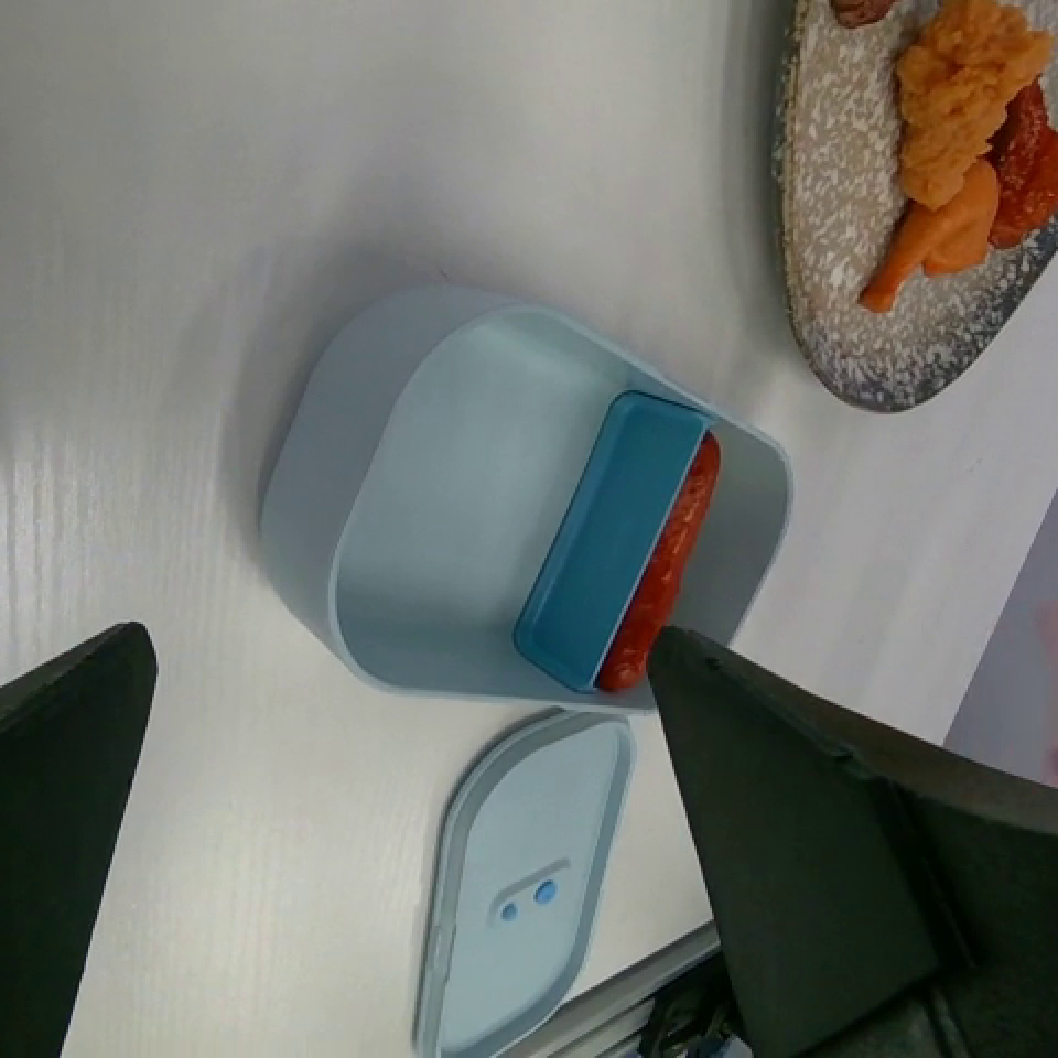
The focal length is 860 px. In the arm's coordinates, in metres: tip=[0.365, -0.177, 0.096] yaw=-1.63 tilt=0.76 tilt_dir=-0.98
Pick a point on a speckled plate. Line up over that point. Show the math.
Speckled plate: pixel (838, 122)
Where the gripper would land: (204, 498)
Offset right in the image ≈ 0.234 m
Offset up in the image ≈ 0.088 m
Image right, in the arm's axes = (cos(yaw), sin(yaw)) = (cos(-1.63), sin(-1.63)) = (-0.059, -0.998)
Image up, in the arm's axes = (-sin(yaw), cos(yaw)) = (0.998, -0.059)
Move = offset right · image right + offset up · image up = 0.234 · (-0.059, -0.998) + 0.088 · (0.998, -0.059) = (0.074, -0.239) m
New position = tip + move = (0.365, -0.177) + (0.074, -0.239) = (0.439, -0.416) m
Distance to move = √(0.074² + (-0.239)²) = 0.250 m
Lined up already (within 0.02 m)? 0.250 ≥ 0.02, so no
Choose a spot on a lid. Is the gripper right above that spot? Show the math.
Lid: pixel (534, 814)
Where the gripper would land: (204, 498)
Offset right in the image ≈ 0.126 m
Offset up in the image ≈ -0.168 m
Image right, in the arm's axes = (cos(yaw), sin(yaw)) = (cos(-1.63), sin(-1.63)) = (-0.059, -0.998)
Image up, in the arm's axes = (-sin(yaw), cos(yaw)) = (0.998, -0.059)
Move = offset right · image right + offset up · image up = 0.126 · (-0.059, -0.998) + (-0.168) · (0.998, -0.059) = (-0.175, -0.116) m
New position = tip + move = (0.365, -0.177) + (-0.175, -0.116) = (0.190, -0.293) m
Distance to move = √((-0.175)² + (-0.116)²) = 0.210 m
Lined up (within 0.02 m)? 0.210 ≥ 0.02, so no
